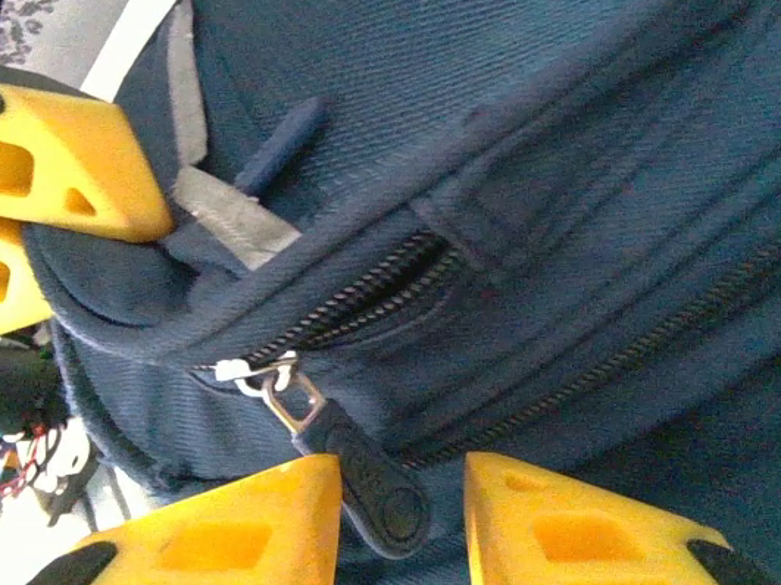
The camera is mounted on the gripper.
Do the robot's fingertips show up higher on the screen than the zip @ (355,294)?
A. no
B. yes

A

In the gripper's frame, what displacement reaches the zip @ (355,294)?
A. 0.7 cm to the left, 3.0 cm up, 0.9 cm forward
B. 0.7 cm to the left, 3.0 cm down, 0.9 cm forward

A

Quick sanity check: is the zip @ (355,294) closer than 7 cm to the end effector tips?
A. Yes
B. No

A

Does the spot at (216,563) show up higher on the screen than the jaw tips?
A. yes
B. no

B

